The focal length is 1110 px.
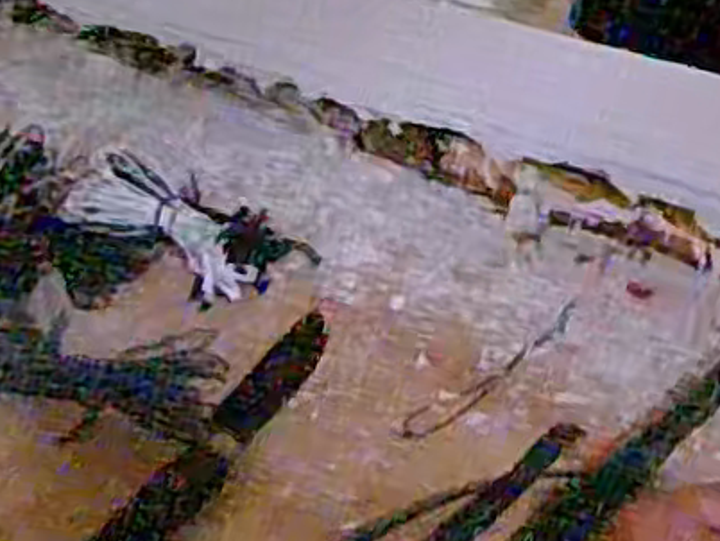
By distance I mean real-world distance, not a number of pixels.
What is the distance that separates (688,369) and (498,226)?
158mm

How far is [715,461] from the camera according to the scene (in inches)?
21.54

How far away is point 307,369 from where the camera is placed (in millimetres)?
622

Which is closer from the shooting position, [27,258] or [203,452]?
[203,452]

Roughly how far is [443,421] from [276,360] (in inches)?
4.00

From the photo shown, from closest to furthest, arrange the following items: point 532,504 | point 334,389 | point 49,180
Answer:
point 532,504 < point 334,389 < point 49,180

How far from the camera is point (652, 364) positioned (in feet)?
1.999

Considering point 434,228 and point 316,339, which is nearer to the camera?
point 316,339

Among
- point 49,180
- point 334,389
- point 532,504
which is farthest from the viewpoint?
point 49,180

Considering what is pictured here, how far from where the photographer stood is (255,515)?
0.551m

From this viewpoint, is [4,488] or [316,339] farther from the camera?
[316,339]

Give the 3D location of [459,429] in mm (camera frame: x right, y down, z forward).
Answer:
(53, 85, 587)

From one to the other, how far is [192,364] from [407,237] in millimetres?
166

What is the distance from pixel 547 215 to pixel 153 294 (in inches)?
9.63

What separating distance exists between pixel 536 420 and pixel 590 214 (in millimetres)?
150

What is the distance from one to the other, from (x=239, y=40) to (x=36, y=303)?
1.815 feet

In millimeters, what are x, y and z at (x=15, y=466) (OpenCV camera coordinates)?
(-179, 102, 579)

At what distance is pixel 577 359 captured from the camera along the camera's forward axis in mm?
618

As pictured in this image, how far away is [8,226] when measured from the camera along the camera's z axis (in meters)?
0.671

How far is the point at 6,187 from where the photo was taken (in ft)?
2.225

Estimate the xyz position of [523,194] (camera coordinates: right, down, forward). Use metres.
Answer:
(0.102, -0.047, 0.692)

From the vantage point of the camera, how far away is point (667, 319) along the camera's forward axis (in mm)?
631

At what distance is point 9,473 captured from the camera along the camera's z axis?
575 millimetres
